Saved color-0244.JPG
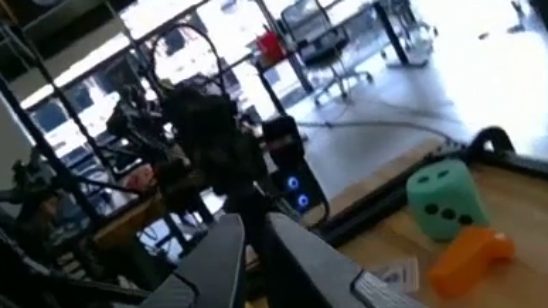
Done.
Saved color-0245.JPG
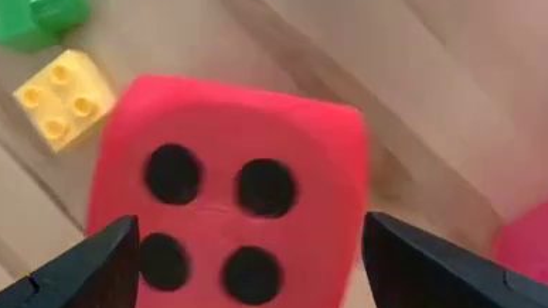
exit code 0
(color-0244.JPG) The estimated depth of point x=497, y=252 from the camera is 0.57 m.
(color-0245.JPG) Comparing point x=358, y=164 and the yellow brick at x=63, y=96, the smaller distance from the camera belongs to point x=358, y=164.
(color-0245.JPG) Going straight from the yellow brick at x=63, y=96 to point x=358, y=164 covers 0.13 m.
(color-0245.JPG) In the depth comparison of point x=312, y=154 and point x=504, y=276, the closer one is point x=504, y=276.
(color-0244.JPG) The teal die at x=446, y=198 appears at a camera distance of 0.64 m.
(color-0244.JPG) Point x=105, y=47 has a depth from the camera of 4.36 m.
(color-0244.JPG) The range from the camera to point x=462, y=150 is 0.82 m.
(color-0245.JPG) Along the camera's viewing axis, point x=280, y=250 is 0.13 m out.
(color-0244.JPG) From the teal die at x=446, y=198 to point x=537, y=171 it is 0.15 m.
